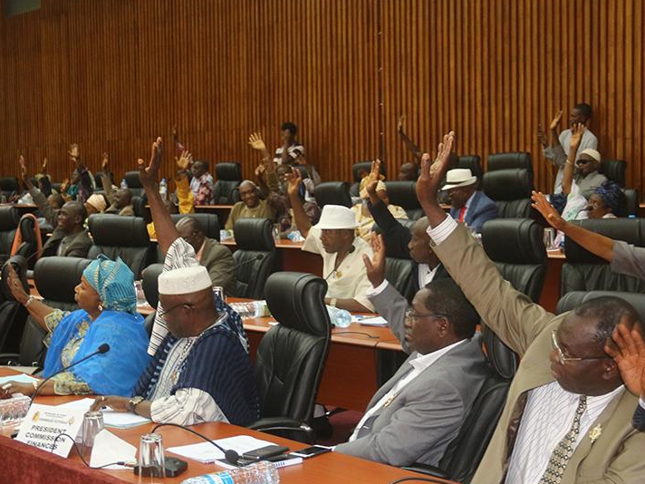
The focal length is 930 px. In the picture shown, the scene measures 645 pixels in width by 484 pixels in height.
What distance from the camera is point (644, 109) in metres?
10.0

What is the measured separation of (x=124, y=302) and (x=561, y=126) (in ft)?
24.8

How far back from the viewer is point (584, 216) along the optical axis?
8.15 metres

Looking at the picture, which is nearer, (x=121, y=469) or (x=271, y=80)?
(x=121, y=469)

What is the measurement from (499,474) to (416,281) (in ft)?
10.4

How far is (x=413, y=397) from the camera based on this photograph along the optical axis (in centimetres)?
318

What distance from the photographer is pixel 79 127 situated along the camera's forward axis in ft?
55.9

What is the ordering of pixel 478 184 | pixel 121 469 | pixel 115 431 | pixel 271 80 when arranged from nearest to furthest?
pixel 121 469 → pixel 115 431 → pixel 478 184 → pixel 271 80

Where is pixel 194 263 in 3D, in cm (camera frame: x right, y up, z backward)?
(-56, -9, -409)

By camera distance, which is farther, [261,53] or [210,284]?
[261,53]

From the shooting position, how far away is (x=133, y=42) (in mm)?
15861

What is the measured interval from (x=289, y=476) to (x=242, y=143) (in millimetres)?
11696

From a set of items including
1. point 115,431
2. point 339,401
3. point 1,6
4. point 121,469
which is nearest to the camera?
point 121,469

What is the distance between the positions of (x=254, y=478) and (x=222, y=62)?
12455 millimetres

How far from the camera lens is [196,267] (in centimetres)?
372

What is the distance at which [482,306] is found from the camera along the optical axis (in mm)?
3359

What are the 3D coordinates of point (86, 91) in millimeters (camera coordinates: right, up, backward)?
(-4248, 2698, -16765)

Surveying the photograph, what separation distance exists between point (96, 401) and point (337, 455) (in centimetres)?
116

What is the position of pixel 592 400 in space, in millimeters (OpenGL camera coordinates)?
(775, -453, -2681)

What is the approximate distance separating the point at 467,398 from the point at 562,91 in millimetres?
8039

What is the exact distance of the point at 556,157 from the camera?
10.0m

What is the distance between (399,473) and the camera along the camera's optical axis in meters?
2.77

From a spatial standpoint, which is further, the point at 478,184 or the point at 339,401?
the point at 478,184
